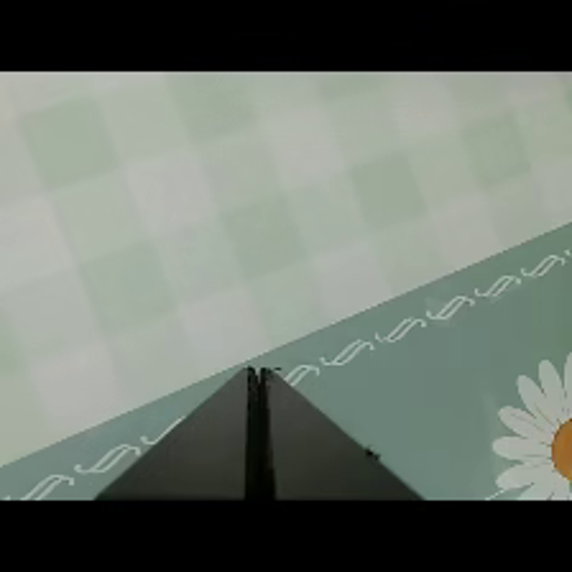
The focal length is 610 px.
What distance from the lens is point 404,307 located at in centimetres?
35.8

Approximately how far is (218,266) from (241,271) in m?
0.013

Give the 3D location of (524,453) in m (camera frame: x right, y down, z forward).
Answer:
(0.157, 0.096, 0.373)

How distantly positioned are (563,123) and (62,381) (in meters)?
0.341

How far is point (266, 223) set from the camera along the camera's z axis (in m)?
0.339

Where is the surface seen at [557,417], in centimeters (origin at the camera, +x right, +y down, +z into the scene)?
(18.1, 7.5, 38.0)

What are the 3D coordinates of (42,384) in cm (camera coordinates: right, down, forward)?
(-11.2, 4.4, 30.6)

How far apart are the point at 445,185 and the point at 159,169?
6.70 inches

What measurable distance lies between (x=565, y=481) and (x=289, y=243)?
22.8 centimetres

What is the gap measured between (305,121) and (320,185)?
3.7 cm

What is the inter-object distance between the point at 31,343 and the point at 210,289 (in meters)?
0.094

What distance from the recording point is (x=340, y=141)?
352mm

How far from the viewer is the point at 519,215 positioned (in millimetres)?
381

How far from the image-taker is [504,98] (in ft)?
1.252

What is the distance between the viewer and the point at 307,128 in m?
0.346

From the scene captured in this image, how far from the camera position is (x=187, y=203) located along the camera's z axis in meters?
0.328

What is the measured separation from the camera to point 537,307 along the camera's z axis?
381 millimetres

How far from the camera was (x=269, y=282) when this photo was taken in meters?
0.338
